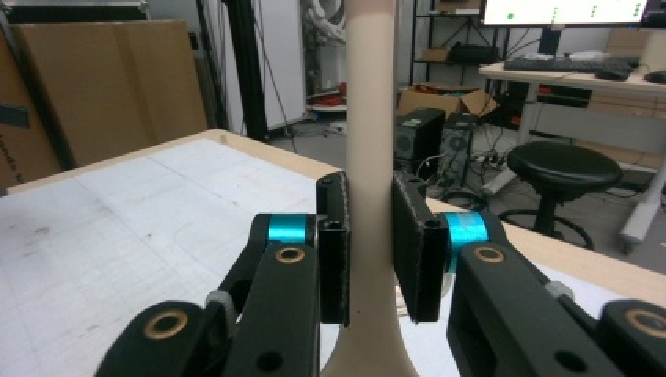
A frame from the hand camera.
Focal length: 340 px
The z-distance from the camera to the point at [230, 167] is 62.2 centimeters.
The point at [556, 197] and the point at [497, 51] sit about 220.3 centimeters from each other.
The camera sees the point at [118, 228] at a depth of 45.2 centimeters.
Between the point at [193, 244] and the point at [211, 131], the one that comes first in depth is the point at [193, 244].
Measured from the camera, the farther of the point at [336, 52] and the point at [556, 197] is the point at [336, 52].
From the look of it, the point at [497, 51] is 282.9 centimeters from the camera.
